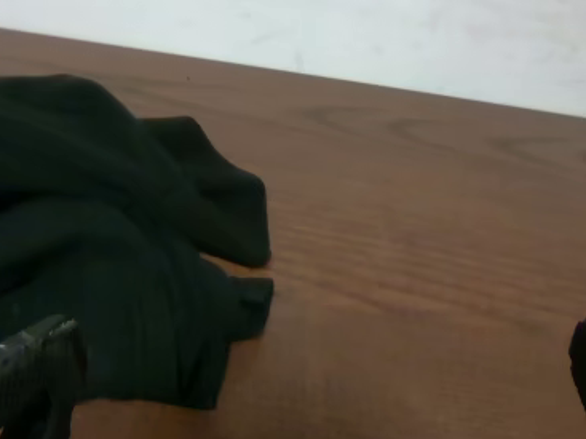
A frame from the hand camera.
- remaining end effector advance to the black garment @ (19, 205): 17.3cm.
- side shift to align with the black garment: Left: 17.2cm.
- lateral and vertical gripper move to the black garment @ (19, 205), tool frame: Left: 17.2cm, down: 7.7cm.
